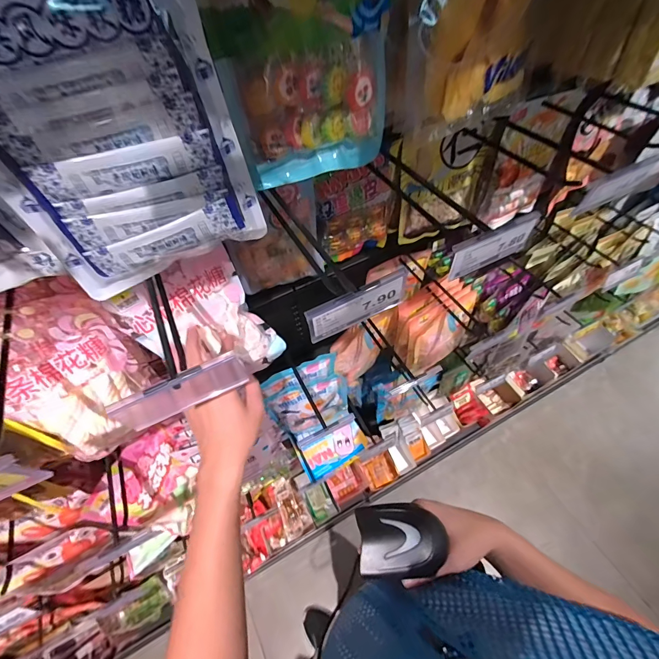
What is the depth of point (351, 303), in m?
0.305
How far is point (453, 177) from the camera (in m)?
0.607
